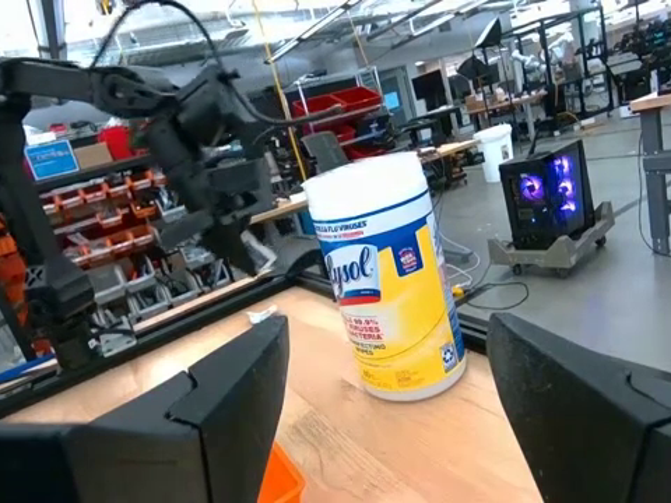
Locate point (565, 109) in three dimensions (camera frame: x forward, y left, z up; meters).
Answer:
(4.724, -2.434, 1.502)

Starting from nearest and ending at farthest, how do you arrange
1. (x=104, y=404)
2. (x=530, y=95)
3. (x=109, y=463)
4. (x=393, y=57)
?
1. (x=109, y=463)
2. (x=104, y=404)
3. (x=530, y=95)
4. (x=393, y=57)

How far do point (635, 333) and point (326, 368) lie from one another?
67.29 inches

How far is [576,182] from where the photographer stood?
2444 millimetres

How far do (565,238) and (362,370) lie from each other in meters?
2.172

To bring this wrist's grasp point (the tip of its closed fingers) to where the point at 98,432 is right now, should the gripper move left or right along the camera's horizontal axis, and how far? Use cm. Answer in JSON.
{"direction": "left", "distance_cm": 3.3}

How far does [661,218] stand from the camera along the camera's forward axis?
209.9 cm

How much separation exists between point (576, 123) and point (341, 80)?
2505 mm

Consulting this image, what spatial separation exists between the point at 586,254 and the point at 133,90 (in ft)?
8.620

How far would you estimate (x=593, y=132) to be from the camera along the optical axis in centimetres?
475.8

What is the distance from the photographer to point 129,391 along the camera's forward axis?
60.5cm

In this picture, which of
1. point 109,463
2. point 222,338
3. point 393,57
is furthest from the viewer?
point 393,57

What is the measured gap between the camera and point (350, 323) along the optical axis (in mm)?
411

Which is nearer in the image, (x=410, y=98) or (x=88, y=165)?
(x=88, y=165)

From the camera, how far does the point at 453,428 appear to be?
1.193ft

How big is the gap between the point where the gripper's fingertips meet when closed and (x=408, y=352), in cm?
29.3

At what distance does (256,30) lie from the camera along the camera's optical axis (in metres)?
4.922

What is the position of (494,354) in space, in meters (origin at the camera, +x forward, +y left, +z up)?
(0.101, -0.036, -0.023)

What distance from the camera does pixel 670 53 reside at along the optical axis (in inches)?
97.22

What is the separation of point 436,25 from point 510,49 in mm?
866

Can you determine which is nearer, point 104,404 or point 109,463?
point 109,463

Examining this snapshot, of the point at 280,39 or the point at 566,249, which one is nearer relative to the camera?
the point at 566,249

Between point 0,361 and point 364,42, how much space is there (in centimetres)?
447.6

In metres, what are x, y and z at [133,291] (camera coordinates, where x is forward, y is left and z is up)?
(2.546, 1.131, -0.223)

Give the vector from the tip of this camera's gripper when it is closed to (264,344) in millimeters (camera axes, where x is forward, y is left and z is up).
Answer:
(-24, 26, 2)

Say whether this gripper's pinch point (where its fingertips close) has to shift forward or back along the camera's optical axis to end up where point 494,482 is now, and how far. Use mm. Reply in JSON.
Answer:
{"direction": "forward", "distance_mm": 192}

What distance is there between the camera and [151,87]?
1.652ft
